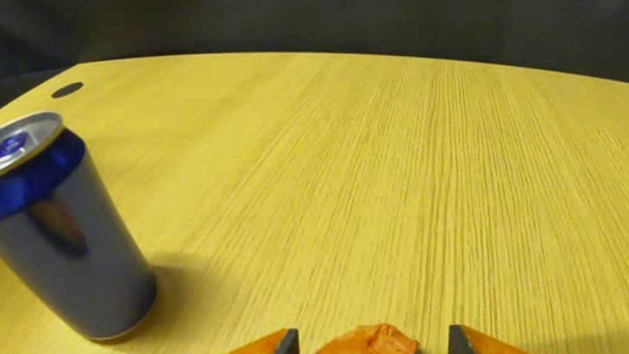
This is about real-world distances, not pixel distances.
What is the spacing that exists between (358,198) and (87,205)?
0.550 feet

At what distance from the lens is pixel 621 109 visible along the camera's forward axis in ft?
1.19

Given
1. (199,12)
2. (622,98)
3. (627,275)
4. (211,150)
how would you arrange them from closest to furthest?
1. (627,275)
2. (211,150)
3. (622,98)
4. (199,12)

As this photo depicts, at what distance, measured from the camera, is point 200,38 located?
1.957 ft

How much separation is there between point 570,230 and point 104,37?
754 mm

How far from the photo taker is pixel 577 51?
465 mm

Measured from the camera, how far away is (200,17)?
57.3 centimetres

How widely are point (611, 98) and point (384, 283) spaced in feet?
1.38

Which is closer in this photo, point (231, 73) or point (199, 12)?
point (231, 73)

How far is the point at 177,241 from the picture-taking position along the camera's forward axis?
0.780 ft

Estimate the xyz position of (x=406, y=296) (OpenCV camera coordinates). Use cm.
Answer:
(4.5, 6.6, 18.7)

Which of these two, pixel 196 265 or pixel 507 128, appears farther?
pixel 507 128

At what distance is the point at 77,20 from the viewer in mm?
592

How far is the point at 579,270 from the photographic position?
18.4cm

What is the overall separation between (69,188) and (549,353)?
0.726 feet

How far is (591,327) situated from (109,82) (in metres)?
0.65

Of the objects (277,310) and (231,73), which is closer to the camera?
(277,310)

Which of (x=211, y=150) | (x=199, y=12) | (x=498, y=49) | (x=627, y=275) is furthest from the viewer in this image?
(x=199, y=12)

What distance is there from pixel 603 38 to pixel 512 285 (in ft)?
1.63

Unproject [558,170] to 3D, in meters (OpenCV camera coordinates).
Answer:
(0.187, -0.009, 0.269)

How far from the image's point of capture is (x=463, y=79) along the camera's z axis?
44.1 centimetres

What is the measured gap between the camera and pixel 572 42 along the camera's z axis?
1.503 feet

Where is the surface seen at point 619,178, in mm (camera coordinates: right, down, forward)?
(239, -3, 252)
